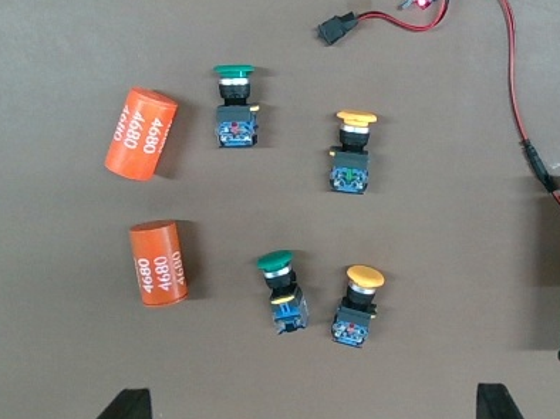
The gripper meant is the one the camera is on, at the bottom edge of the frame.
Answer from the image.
1. If the hand keeps moving straight where it points, how far until the fingertips are level with the black connector at (334,29)?
Approx. 38.0 cm.
2. remaining end effector advance to the smooth orange cylinder at (147,114)?
Approx. 36.0 cm.
3. In the wrist camera image, what side-to-side and up-down translation aligns the tool tip with the smooth orange cylinder at (147,114)?
Left by 18.3 cm, then up by 10.3 cm.
4. Vertical offset of the black connector at (334,29) w.r.t. gripper axis, tool frame.
Up by 18.4 cm.
